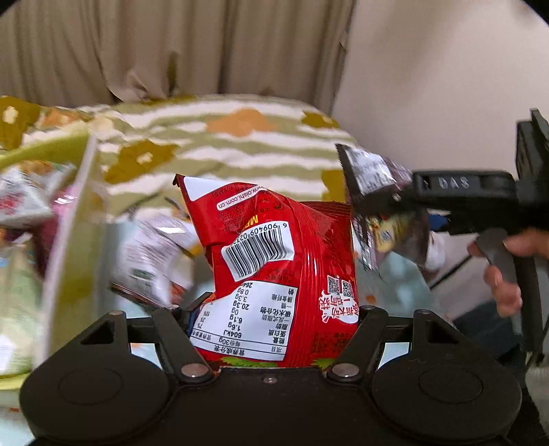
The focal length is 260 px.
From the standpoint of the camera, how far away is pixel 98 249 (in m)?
0.238

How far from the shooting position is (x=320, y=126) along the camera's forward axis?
0.979m

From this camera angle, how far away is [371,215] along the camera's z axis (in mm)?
205

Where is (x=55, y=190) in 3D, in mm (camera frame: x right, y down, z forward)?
(-244, -54, 208)

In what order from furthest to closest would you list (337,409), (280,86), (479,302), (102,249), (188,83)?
(280,86), (188,83), (479,302), (102,249), (337,409)

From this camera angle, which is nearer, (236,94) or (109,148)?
(109,148)

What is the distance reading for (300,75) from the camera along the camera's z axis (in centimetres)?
116.8

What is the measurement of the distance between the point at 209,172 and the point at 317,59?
0.982m

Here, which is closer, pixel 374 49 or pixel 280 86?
pixel 374 49

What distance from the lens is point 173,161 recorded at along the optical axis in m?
0.672

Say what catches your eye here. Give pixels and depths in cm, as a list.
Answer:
- red snack bag (270, 260): 10.9 cm

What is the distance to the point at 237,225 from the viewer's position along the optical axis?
117 mm

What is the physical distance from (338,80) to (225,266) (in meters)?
1.426

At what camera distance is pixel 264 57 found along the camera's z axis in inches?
41.58

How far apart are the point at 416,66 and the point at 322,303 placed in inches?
41.11

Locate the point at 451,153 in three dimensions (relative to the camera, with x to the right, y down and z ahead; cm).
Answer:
(60.1, -28.3, 65.8)

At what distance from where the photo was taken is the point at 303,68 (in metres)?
1.139
